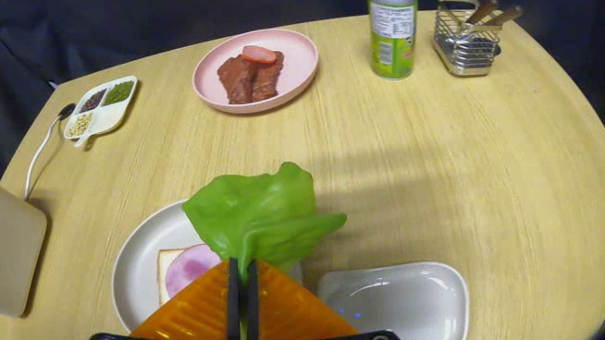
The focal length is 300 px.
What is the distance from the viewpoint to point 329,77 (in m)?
0.427

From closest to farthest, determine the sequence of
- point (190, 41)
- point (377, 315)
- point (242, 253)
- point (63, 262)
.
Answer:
point (242, 253)
point (377, 315)
point (63, 262)
point (190, 41)

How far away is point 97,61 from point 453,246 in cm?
97.9

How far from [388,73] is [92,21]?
0.733m

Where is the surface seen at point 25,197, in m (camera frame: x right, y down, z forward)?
(-0.482, 0.074, 0.371)

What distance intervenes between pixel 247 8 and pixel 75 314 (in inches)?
27.41

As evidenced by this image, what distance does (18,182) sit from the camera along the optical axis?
40.4cm

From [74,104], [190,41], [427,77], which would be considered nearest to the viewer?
[427,77]

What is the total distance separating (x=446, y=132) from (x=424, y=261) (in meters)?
0.176

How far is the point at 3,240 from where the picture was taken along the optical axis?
23.6cm

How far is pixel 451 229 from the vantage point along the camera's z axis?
27.4 centimetres

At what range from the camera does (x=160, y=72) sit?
520 millimetres

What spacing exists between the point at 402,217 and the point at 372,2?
0.284m

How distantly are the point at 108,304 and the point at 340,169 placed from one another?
324mm

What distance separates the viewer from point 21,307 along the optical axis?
238mm

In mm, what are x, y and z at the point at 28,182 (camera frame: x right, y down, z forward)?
(-492, 43, 387)

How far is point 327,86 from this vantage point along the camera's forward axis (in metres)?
0.416

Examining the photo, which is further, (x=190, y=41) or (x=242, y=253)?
(x=190, y=41)

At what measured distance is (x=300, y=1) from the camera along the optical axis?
0.532 m

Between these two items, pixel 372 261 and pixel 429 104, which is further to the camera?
pixel 429 104

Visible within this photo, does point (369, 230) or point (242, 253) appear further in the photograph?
point (369, 230)

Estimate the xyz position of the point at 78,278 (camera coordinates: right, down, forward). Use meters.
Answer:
(-0.273, 0.172, 0.287)

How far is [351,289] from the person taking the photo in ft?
0.824
